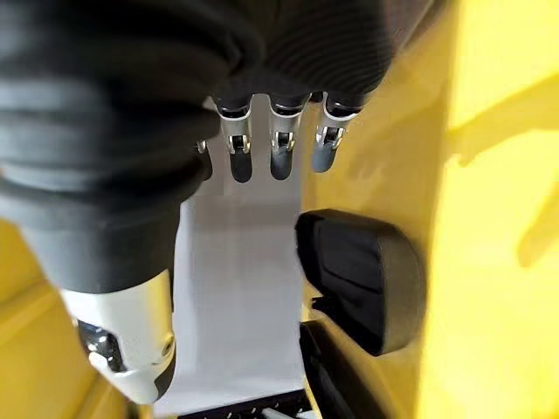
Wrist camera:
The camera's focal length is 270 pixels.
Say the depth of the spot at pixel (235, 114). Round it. around 6 inches
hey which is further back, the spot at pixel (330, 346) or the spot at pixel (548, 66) the spot at pixel (330, 346)
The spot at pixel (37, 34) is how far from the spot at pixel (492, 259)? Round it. around 9 inches
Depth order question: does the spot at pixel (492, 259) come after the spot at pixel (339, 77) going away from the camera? yes
